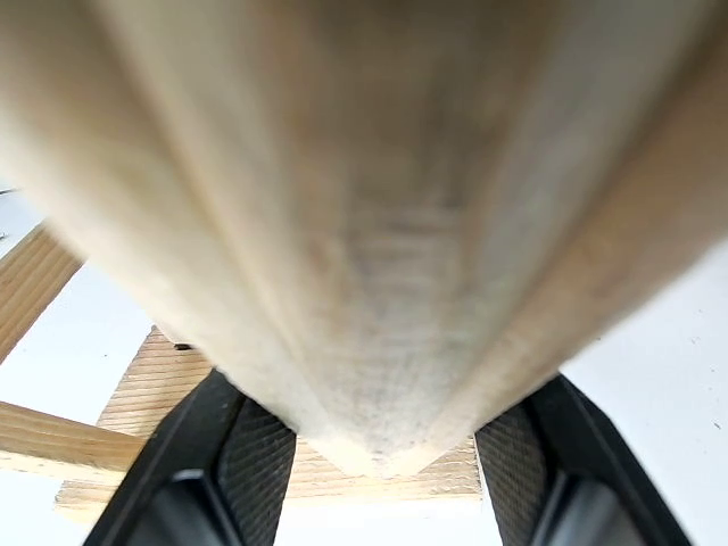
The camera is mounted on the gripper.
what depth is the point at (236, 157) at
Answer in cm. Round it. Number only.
4
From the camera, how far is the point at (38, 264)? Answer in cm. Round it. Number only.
14
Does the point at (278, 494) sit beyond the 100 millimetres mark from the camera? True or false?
False.
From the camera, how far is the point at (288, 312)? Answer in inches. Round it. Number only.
2
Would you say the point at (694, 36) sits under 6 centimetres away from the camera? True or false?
True.
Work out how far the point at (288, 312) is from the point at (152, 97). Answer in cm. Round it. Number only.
3
